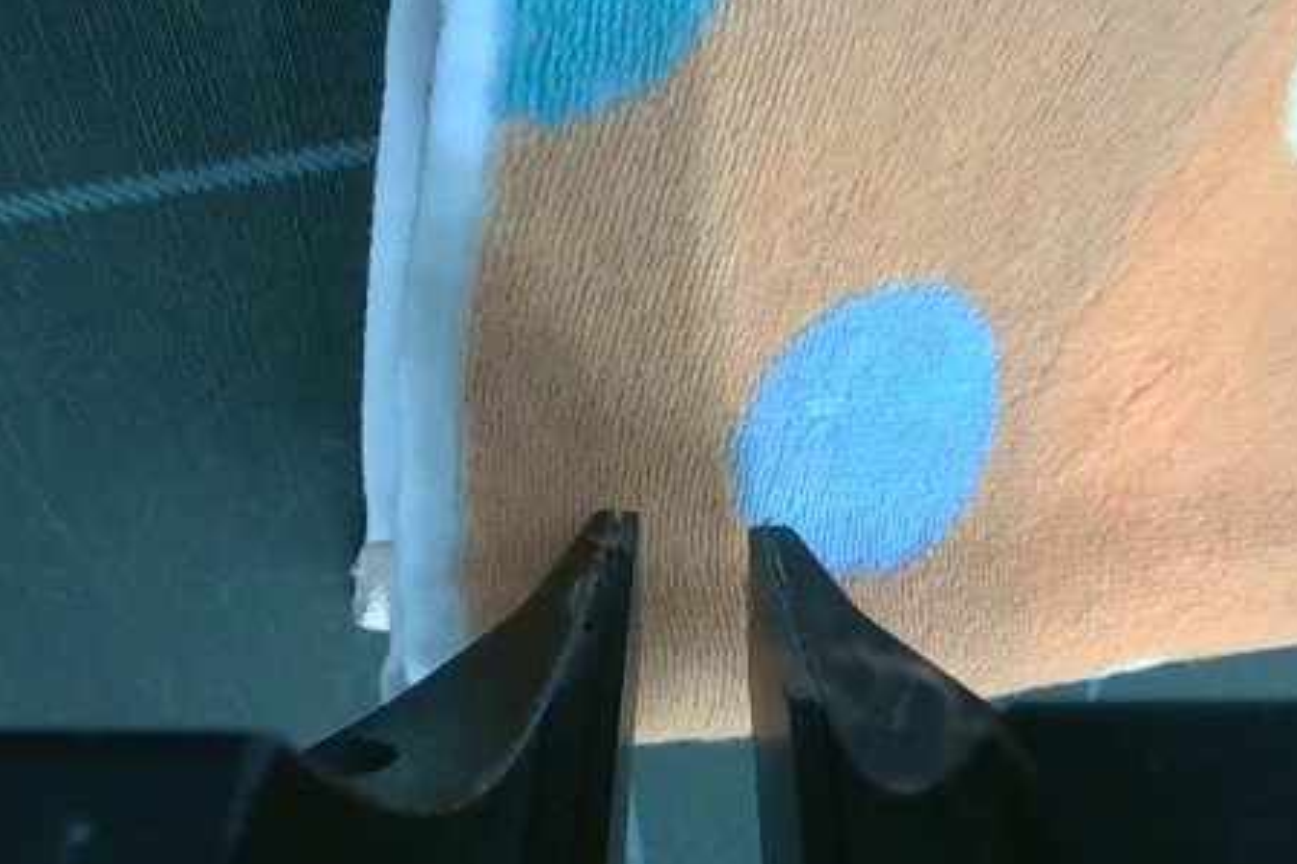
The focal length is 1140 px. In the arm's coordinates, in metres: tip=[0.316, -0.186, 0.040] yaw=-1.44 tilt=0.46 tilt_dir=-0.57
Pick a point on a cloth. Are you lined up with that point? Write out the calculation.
Cloth: at (1102, 221)
Going straight down, the gripper lands at: (672, 511)
Offset right in the picture ≈ 0.064 m
Offset up in the picture ≈ 0.034 m
Picture right, in the arm's axes = (cos(yaw), sin(yaw)) = (cos(-1.44), sin(-1.44)) = (0.130, -0.991)
Picture up, in the arm's axes = (-sin(yaw), cos(yaw)) = (0.991, 0.130)
Move = offset right × picture right + offset up × picture up = 0.064 × (0.130, -0.991) + 0.034 × (0.991, 0.130) = (0.042, -0.059) m
Goal = tip + move = (0.316, -0.186) + (0.042, -0.059) = (0.358, -0.245) m
Distance to move = √(0.042² + (-0.059)²) = 0.072 m
Lined up (within 0.02 m)? 0.072 ≥ 0.02, so no
